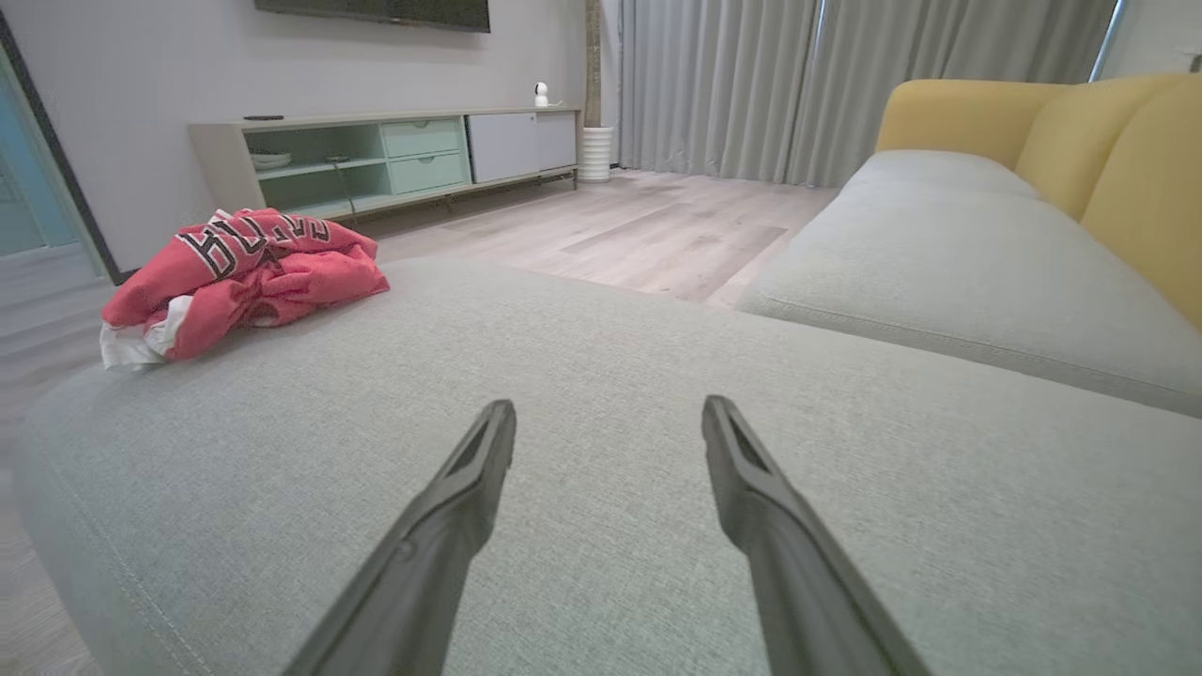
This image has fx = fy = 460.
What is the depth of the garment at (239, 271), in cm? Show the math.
True span ≈ 24.2 cm
Edges: (102, 319), (354, 232)
Apparent span = √((354 − 102)² + (319 − 232)²) = 267 px
Depth = focal length × true span ÷ apparent span = 460 × 24.2 ÷ 267 = 41.7 cm
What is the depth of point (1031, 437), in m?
0.282
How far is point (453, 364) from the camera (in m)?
0.360
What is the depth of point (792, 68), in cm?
305.5
